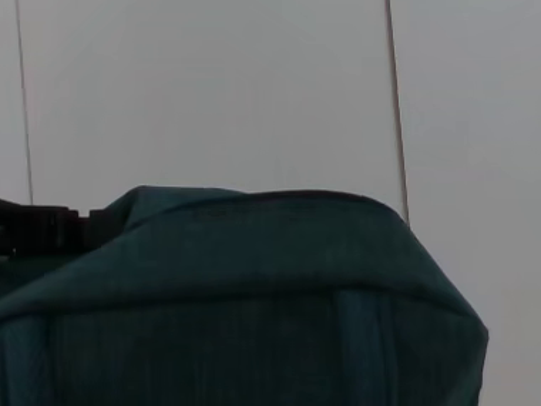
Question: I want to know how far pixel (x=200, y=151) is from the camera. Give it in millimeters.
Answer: I'd estimate 681 mm.

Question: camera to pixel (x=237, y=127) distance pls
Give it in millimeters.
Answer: Close to 663 mm.

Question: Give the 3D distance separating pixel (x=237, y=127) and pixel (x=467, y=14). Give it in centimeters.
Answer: Just about 19.1 cm.

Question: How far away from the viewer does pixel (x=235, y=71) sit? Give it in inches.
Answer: Pixel (x=235, y=71) sits about 26.0 in away.

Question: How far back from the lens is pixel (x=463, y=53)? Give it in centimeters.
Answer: Close to 58.4 cm.

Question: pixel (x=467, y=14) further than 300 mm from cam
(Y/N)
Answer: Y

